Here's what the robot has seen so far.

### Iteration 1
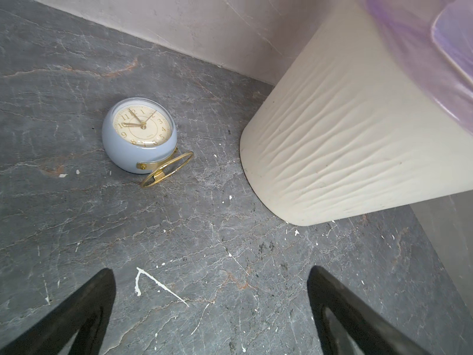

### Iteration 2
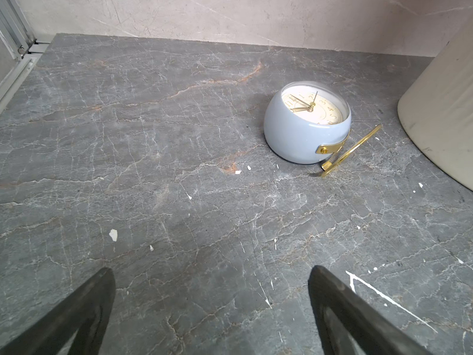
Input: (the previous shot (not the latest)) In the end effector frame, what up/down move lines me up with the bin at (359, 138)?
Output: 2.5 centimeters up
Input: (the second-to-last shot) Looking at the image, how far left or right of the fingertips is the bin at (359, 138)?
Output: 14.4 centimeters to the right
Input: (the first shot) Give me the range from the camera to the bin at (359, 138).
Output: Approximately 19.3 centimeters
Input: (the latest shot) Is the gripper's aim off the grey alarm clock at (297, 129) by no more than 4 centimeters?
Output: No
